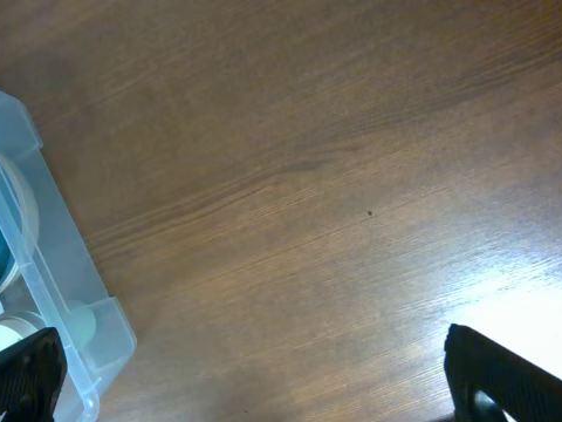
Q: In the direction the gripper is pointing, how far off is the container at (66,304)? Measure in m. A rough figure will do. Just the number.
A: 0.23
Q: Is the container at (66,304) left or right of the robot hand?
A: left
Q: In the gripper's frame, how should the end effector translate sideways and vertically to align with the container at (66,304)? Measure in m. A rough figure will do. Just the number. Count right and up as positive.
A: (-0.18, -0.17)
